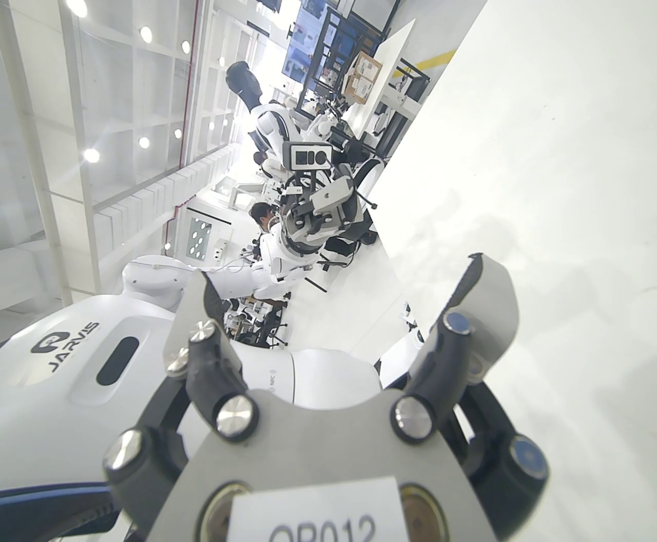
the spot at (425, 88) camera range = 81.6 in
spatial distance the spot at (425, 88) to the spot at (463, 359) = 103.3 in
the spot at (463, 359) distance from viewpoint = 2.8 in
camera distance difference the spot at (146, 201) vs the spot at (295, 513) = 150.8 in
